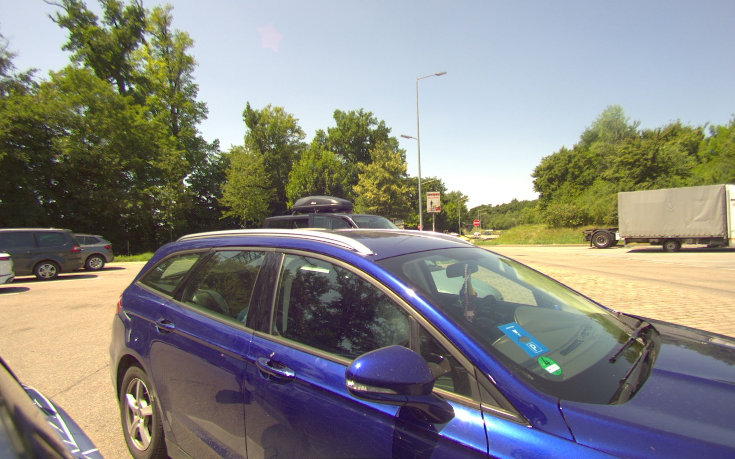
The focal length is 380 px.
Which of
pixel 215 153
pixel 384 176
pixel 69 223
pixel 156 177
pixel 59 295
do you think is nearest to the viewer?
pixel 59 295

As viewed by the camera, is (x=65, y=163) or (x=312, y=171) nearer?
(x=65, y=163)

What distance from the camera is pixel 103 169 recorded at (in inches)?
1001

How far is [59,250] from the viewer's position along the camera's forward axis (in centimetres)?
1291

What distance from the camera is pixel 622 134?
136ft

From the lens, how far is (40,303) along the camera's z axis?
836 cm

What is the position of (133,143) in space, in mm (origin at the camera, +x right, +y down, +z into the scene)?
(-16024, -5753, 26743)

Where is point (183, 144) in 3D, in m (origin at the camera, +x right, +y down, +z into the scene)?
(-16.56, -7.57, 35.60)

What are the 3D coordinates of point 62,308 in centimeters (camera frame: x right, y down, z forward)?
(-602, 158, 769)

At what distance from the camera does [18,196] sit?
2143cm

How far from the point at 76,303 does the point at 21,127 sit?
19.3 metres

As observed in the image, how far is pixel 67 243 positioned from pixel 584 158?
52927 mm

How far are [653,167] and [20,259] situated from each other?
144 ft

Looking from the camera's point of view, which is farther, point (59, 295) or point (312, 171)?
point (312, 171)

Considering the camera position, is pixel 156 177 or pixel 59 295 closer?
pixel 59 295

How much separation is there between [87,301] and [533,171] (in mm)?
50762

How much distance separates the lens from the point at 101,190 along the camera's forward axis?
92.7 ft

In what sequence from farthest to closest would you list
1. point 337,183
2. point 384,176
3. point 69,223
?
1. point 337,183
2. point 69,223
3. point 384,176

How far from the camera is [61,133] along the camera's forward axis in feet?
87.5

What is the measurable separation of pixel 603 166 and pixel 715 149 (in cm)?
1107

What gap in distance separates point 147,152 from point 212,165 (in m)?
9.73

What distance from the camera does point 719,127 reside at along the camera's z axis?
36.7 m

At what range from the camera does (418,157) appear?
27204 mm
